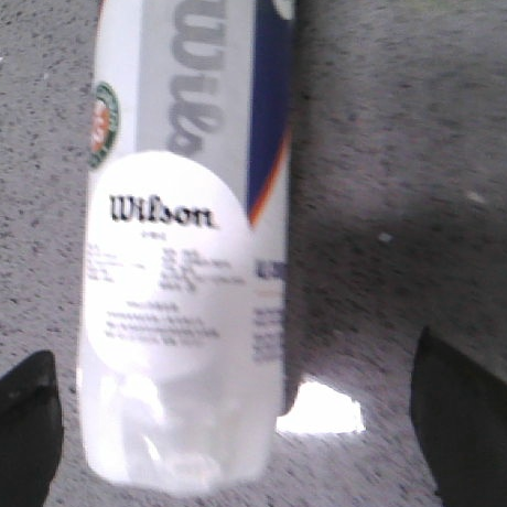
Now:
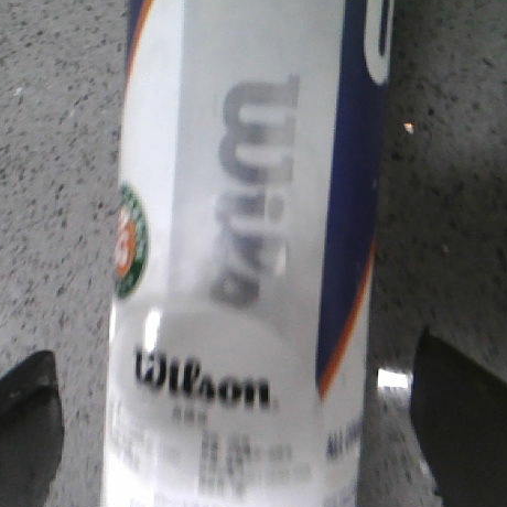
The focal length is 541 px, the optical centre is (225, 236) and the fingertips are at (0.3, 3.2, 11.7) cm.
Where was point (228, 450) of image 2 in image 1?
[182, 261]
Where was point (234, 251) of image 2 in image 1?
[183, 116]
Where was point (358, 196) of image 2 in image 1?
[272, 88]
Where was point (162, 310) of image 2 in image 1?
[130, 161]
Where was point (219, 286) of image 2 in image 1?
[173, 139]
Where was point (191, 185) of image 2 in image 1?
[151, 71]
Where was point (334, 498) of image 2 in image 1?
[264, 311]
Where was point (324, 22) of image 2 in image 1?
out of view
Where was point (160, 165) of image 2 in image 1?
[127, 61]
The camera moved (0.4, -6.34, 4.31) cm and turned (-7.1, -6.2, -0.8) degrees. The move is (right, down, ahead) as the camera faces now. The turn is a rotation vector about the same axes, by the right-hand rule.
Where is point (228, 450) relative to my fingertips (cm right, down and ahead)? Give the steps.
Match in image 1: (182, 261)
Lens distortion: small
With the camera's turn undone = (182, 261) rotated by (7.1, 6.2, 0.8) degrees = (241, 194)
Disparity in y = 194 - 450 = -256 px
Pixels from centre = 194 - 236 = -42 px
Depth = (focal length · move down - pixels from centre · move ahead) / disparity = (541 · (-6.34) - (-42) · 4.31) / (-256) = (-3429.94 - (-181.02)) / (-256) = -3248.92 / (-256) = 12.7 cm
Right of the camera = (x - centre x) · depth / focal length = (228 - 225) · 12.7 / 541 = 0.1 cm
Down from the camera = (y - centre y) · depth / focal length = (450 - 236) · 12.7 / 541 = 5.0 cm
Offset = (right, down, depth) - fingertips = (0.1, 5.0, 12.7) - (0.3, 3.2, 11.7) = (-0.2, 1.8, 1.0) cm
Between the fingers? no
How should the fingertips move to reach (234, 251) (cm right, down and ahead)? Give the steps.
Match in image 1: (183, 116)
Lens distortion: small
With the camera's turn undone = (183, 116) rotated by (7.1, 6.2, 0.8) degrees = (243, 43)
Disparity in y = 43 - 251 = -208 px
Pixels from centre = 43 - 236 = -193 px
Depth = (focal length · move down - pixels from centre · move ahead) / disparity = (541 · (-6.34) - (-193) · 4.31) / (-208) = (-3429.94 - (-831.83)) / (-208) = -2598.11 / (-208) = 12.5 cm
Right of the camera = (x - centre x) · depth / focal length = (234 - 225) · 12.5 / 541 = 0.2 cm
Down from the camera = (y - centre y) · depth / focal length = (251 - 236) · 12.5 / 541 = 0.3 cm
Offset = (right, down, depth) - fingertips = (0.2, 0.3, 12.5) - (0.3, 3.2, 11.7) = (-0.1, -2.9, 0.8) cm
Between the fingers? no
